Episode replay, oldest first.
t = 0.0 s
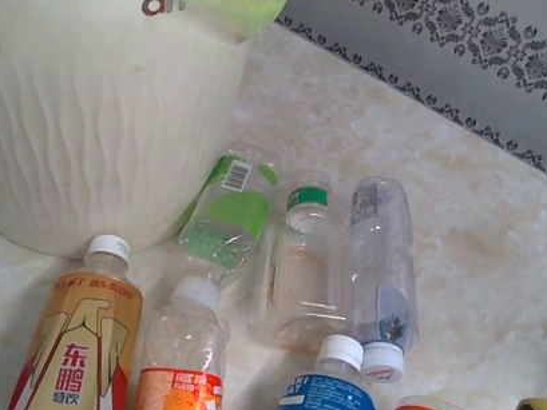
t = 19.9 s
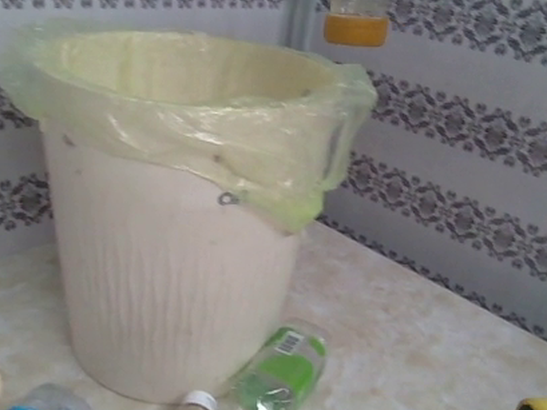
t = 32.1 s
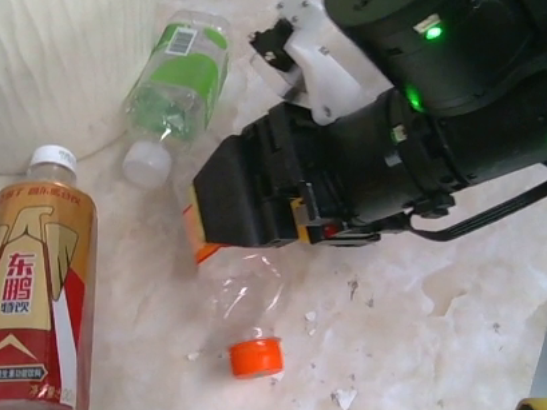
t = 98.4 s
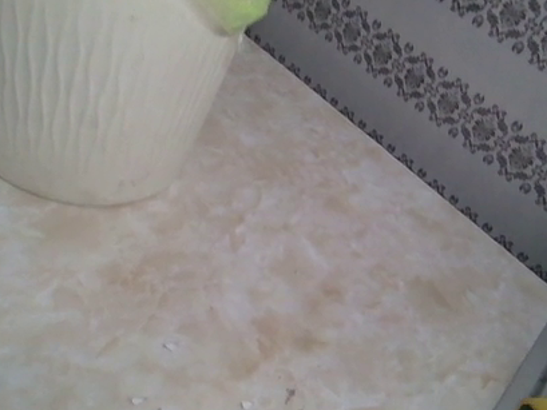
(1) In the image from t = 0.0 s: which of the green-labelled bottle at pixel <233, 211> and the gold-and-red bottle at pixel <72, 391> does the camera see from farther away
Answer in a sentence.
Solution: I'd go with the green-labelled bottle.
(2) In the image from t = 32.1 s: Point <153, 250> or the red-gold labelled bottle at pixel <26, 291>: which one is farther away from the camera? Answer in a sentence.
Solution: Point <153, 250> is the more distant one.
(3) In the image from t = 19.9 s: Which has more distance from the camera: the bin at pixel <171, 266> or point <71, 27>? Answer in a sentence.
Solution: Point <71, 27> is more distant.
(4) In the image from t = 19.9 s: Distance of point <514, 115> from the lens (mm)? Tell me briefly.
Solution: About 705 millimetres from the camera.
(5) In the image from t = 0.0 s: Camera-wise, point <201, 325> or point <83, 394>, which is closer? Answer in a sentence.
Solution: Point <83, 394> is closest.
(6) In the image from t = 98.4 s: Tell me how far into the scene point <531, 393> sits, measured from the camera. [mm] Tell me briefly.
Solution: 507 millimetres from the camera.
